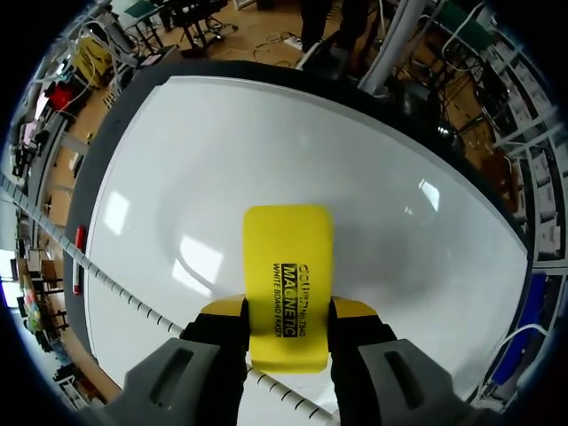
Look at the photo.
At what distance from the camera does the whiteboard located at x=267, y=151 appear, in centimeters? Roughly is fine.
The camera is 17cm from the whiteboard located at x=267, y=151.
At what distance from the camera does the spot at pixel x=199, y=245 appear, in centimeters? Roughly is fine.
The camera is 16cm from the spot at pixel x=199, y=245.
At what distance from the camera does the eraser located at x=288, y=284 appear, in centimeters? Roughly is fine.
The camera is 9cm from the eraser located at x=288, y=284.
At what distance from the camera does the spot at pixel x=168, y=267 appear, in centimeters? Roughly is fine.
The camera is 16cm from the spot at pixel x=168, y=267.
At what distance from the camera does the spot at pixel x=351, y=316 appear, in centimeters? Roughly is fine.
The camera is 8cm from the spot at pixel x=351, y=316.
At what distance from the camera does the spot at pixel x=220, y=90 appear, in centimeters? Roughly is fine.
The camera is 18cm from the spot at pixel x=220, y=90.
